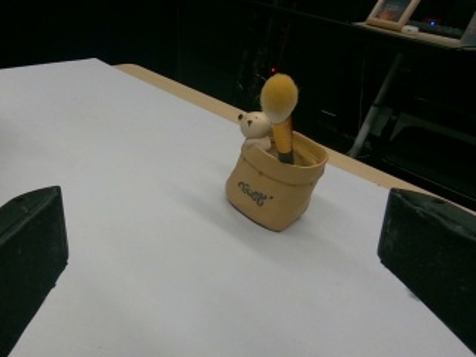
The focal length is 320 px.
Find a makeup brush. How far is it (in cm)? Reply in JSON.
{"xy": [278, 92], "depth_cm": 19.4}
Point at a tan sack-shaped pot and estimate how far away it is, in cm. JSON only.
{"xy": [269, 185], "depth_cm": 29.1}
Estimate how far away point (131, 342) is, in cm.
21.0
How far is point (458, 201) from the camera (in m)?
0.913
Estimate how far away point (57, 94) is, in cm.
51.9
